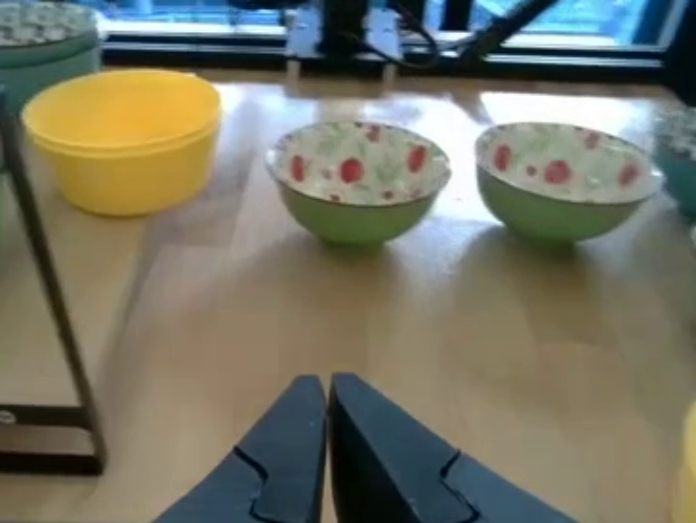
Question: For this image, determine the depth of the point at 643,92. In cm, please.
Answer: Its depth is about 71.9 cm.

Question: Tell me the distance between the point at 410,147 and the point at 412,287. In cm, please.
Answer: That's roughly 11.4 cm.

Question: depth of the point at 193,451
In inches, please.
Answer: Approximately 10.6 in.

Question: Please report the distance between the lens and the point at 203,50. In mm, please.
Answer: I'd say 705 mm.

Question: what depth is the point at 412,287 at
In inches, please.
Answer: Estimated at 15.4 in.

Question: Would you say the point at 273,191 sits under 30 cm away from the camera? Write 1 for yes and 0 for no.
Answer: 0

